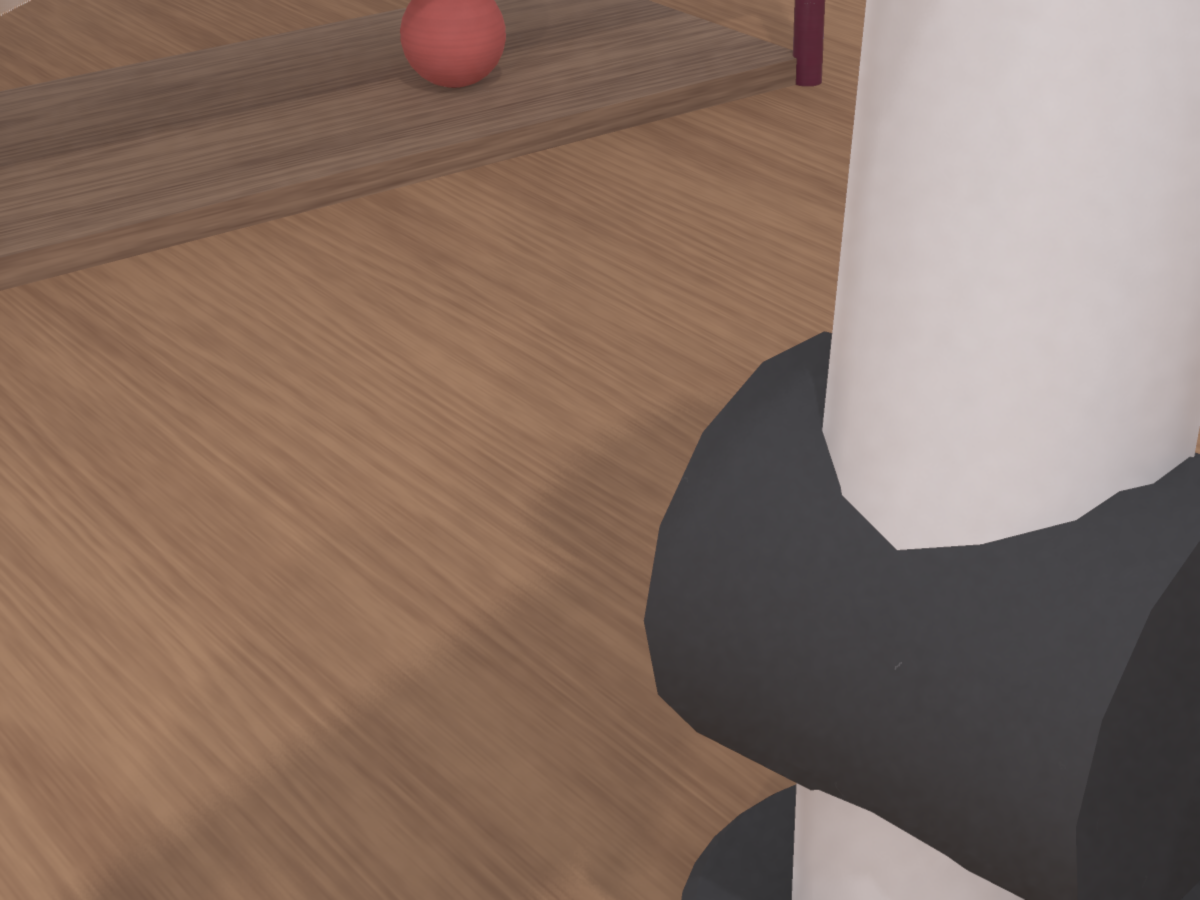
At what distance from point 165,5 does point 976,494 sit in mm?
1034

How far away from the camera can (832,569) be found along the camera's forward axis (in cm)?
42.7

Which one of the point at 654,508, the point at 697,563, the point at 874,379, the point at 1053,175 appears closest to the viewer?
the point at 1053,175

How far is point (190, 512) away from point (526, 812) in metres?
0.216

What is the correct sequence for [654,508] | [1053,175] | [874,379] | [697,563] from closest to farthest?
[1053,175] < [874,379] < [697,563] < [654,508]

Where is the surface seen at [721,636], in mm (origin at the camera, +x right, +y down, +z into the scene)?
(26, 40, 446)

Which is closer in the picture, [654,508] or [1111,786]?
[1111,786]

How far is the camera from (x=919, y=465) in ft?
1.351

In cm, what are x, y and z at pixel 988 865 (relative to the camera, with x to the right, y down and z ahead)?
(7.9, 8.5, 42.5)

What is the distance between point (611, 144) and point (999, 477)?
0.710 m

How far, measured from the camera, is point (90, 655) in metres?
0.667

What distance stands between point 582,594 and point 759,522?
0.859 ft

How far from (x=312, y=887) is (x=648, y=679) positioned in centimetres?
13.6

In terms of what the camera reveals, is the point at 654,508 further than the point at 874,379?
Yes

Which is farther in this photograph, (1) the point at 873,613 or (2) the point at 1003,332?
(1) the point at 873,613

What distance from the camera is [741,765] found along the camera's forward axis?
2.007 ft

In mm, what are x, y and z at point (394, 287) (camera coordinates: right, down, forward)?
(-92, -72, 928)

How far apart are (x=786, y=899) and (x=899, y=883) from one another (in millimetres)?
57

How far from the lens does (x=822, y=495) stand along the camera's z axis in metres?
0.434

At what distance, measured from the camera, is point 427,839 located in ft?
1.912

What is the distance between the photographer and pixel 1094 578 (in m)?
0.397

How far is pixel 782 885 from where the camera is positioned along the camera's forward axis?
510mm

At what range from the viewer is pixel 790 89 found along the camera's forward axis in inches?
46.05
